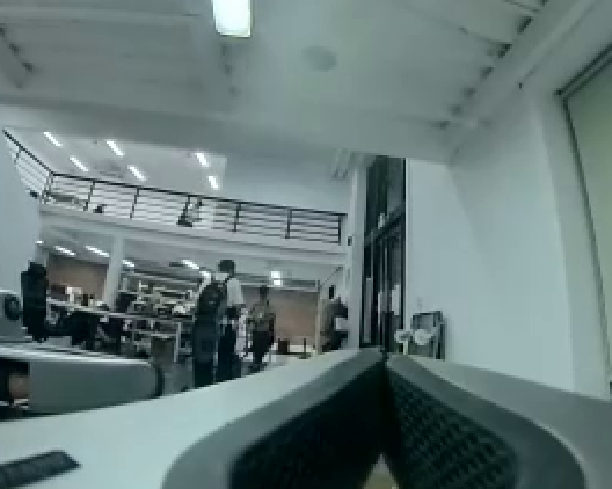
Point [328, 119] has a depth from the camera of 257.8 cm.
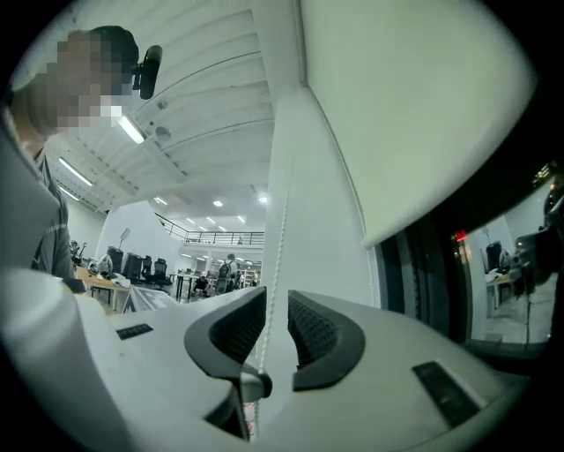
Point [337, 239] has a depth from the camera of 26.0 cm.
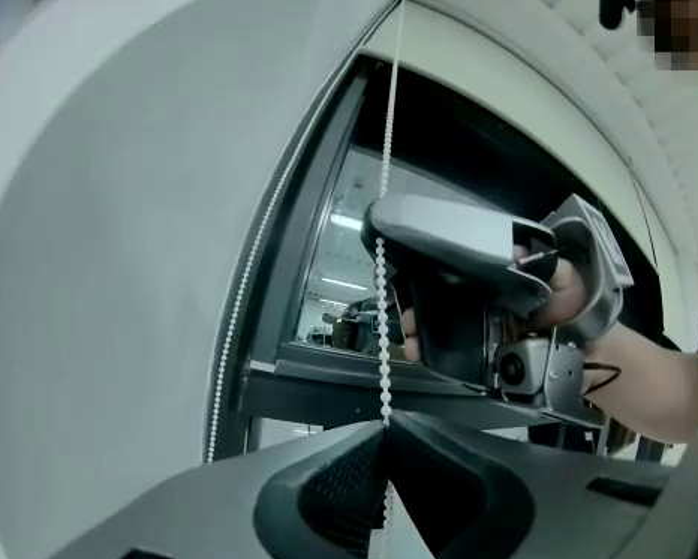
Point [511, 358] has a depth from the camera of 10.3 cm.
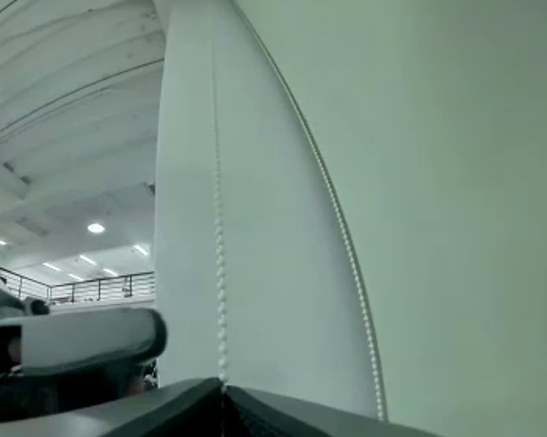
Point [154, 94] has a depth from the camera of 144.4 cm.
